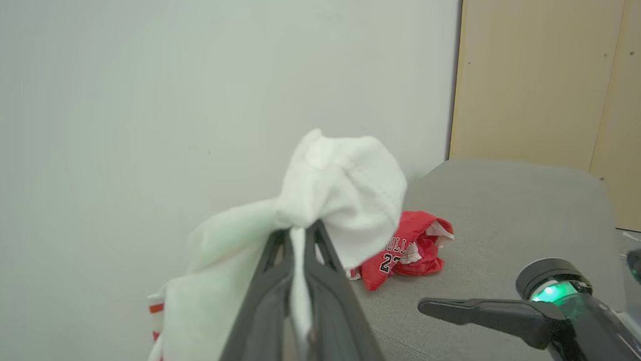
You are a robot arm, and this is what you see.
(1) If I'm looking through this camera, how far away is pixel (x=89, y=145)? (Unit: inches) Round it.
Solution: Close to 16 in.
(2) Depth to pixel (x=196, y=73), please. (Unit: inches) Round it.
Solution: 21 in, roughly.
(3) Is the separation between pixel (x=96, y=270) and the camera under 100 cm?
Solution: Yes
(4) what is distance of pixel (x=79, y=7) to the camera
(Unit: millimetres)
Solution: Its depth is about 373 mm.
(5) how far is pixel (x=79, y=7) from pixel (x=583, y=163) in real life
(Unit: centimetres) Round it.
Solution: 172 cm
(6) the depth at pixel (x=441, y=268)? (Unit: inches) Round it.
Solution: Maybe 22 in.
